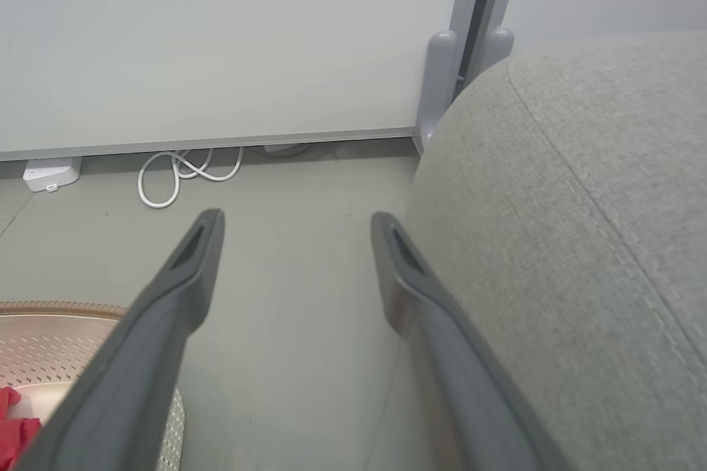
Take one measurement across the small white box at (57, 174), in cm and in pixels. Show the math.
Actual size ≈ 10.2 cm
Edges: (22, 177), (79, 173)
Apparent size = √((79 - 22)² + (177 - 173)²) = 57 px
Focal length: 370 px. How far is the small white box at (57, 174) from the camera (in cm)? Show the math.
Depth = focal length · actual size / apparent size = 370 · 10.2 / 57 = 66.2 cm
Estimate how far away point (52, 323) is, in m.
0.353
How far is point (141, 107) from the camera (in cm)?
60.4
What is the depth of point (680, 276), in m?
0.123
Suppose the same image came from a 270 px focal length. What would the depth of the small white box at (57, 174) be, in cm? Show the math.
Depth = focal length · actual size / apparent size = 270 · 10.2 / 57 = 48.3 cm
